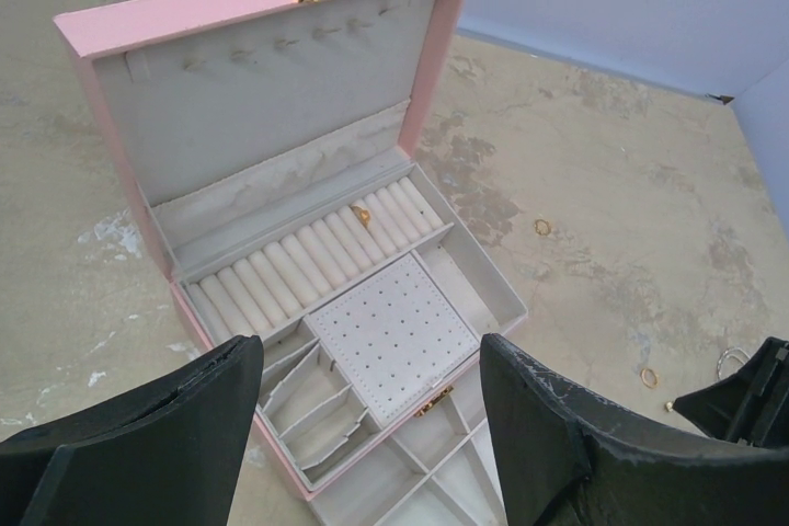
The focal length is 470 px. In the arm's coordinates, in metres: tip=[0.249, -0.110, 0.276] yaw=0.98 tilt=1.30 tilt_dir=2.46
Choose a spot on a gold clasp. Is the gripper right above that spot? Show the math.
Gold clasp: at (426, 408)
Where the gripper would land: (290, 425)
Gap right in the image ~ 0.098 m
Gap up in the image ~ 0.016 m
Image right, in the arm's axes = (cos(yaw), sin(yaw)) = (cos(0.98), sin(0.98)) = (0.557, 0.830)
Image up, in the arm's axes = (-sin(yaw), cos(yaw)) = (-0.830, 0.557)
Move = gap right * image right + gap up * image up = 0.098 * (0.557, 0.830) + 0.016 * (-0.830, 0.557) = (0.041, 0.090) m
New position = tip + move = (0.249, -0.110) + (0.041, 0.090) = (0.290, -0.020) m
Distance to move = sqrt(0.041**2 + 0.090**2) = 0.099 m
Lined up (within 0.02 m)? 0.099 >= 0.02, so no
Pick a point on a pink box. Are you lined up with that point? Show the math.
Pink box: at (259, 98)
Where the gripper would land: (290, 425)
Gap right in the image ~ -0.047 m
Gap up in the image ~ 0.166 m
Image right, in the arm's axes = (cos(yaw), sin(yaw)) = (cos(0.98), sin(0.98)) = (0.557, 0.830)
Image up, in the arm's axes = (-sin(yaw), cos(yaw)) = (-0.830, 0.557)
Move = gap right * image right + gap up * image up = -0.047 * (0.557, 0.830) + 0.166 * (-0.830, 0.557) = (-0.164, 0.053) m
New position = tip + move = (0.249, -0.110) + (-0.164, 0.053) = (0.085, -0.057) m
Distance to move = sqrt((-0.164)**2 + 0.053**2) = 0.172 m
Lined up (within 0.02 m)? 0.172 >= 0.02, so no
